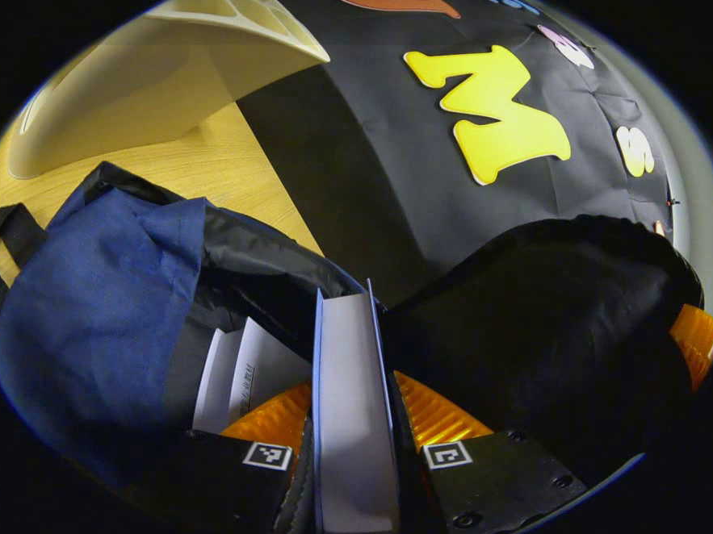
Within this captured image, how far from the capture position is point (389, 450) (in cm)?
7.8

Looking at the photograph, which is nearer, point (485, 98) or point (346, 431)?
point (346, 431)

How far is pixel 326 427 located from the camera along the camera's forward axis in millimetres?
91

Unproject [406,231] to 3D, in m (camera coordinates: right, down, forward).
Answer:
(0.093, -0.076, 0.465)

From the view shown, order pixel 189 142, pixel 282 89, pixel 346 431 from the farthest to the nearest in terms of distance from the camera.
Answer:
pixel 282 89, pixel 189 142, pixel 346 431

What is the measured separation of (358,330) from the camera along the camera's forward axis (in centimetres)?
13.8

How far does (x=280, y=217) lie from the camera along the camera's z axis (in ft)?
1.305

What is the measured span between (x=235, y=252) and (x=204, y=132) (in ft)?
0.796

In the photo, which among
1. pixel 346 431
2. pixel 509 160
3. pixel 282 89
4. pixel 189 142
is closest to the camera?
pixel 346 431

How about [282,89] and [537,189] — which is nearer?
[282,89]

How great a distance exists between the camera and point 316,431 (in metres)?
0.085

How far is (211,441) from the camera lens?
0.055 m

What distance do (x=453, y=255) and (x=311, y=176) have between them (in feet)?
1.043

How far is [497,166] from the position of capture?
40.8 centimetres

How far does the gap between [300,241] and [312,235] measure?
4.8 cm

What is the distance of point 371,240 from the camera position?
0.479m

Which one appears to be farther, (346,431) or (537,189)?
(537,189)

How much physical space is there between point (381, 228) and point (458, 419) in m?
0.414

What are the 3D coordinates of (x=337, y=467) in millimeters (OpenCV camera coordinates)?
(-8, 93, 73)

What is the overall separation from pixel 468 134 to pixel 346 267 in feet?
1.264

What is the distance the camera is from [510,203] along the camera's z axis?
0.435m

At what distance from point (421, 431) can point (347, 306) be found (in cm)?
9.4

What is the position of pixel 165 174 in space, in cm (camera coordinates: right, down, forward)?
(-17.7, -9.9, 17.2)
